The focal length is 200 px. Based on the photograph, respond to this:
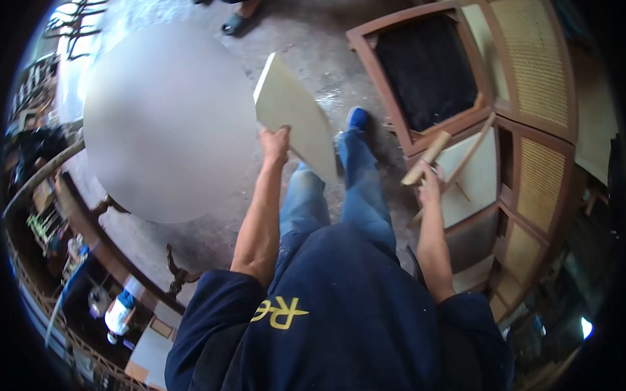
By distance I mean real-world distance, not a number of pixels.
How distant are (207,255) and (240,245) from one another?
1.843 m

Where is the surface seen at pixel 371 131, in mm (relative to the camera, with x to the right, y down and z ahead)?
(333, -359, 1078)

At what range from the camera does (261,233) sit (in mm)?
387

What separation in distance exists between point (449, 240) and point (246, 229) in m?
0.996

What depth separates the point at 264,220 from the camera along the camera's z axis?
0.402 metres

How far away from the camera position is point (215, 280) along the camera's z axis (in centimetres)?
26.4

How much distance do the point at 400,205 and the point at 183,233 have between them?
194.7 centimetres

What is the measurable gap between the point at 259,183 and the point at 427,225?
0.403m

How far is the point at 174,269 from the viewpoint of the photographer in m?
1.674

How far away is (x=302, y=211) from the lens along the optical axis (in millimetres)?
615

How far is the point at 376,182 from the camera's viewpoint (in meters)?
0.683

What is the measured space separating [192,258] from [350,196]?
2.047 meters

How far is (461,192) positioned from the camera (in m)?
0.724

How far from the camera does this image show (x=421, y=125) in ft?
2.051

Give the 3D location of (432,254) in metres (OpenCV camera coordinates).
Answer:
(0.260, 0.131, 0.378)

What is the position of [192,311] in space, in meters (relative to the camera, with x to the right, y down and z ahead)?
(-0.157, 0.155, 0.202)

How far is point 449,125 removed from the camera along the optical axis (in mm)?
578

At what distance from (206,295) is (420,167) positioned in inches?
23.38
